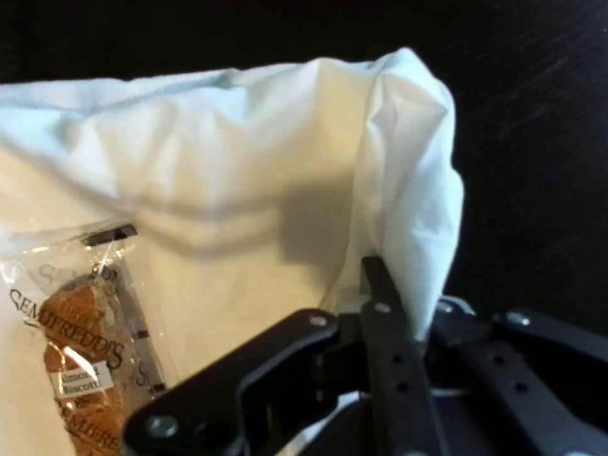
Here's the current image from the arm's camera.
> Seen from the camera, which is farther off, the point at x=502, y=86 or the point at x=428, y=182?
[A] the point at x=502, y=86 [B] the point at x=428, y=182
[A]
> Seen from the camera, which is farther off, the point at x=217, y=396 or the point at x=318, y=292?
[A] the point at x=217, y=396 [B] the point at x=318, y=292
[B]
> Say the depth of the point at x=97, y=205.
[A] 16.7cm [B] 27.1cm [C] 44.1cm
[A]
